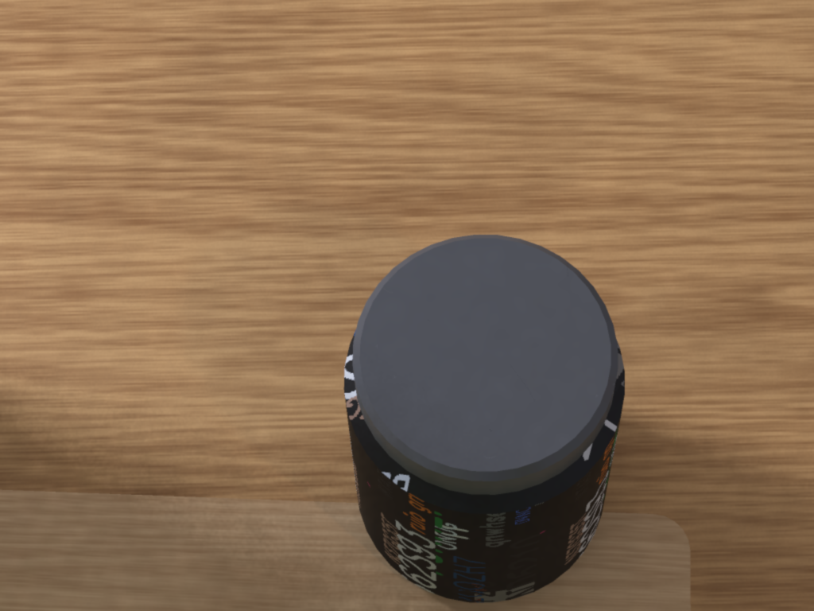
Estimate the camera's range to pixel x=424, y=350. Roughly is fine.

60 centimeters

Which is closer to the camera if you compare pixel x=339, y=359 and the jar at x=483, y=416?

The jar at x=483, y=416

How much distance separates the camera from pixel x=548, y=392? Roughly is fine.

60 centimeters

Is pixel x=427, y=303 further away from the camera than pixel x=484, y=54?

No

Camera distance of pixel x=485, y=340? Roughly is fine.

60 centimeters

